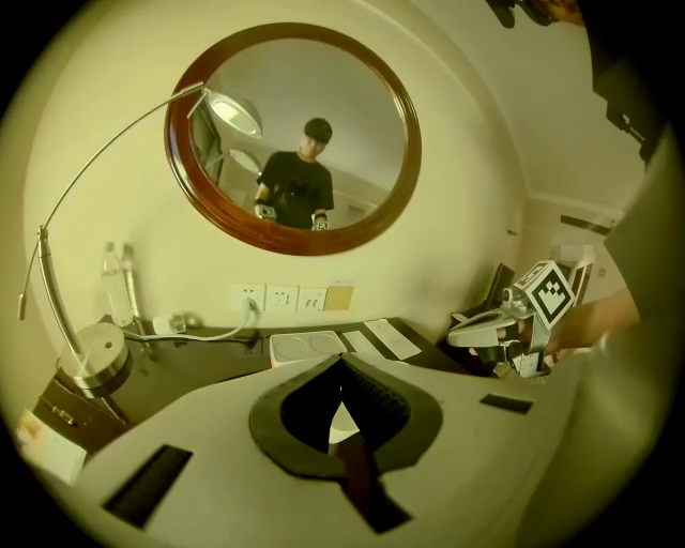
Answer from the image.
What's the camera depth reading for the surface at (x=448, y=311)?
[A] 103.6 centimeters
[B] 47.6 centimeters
[A]
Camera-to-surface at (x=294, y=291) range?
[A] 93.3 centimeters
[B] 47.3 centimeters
[B]
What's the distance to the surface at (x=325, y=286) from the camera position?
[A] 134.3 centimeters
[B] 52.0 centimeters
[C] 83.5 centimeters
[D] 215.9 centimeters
[B]
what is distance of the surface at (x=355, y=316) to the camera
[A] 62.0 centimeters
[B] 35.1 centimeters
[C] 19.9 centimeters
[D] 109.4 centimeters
[A]
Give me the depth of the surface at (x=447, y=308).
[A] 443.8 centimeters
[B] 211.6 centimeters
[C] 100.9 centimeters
[C]
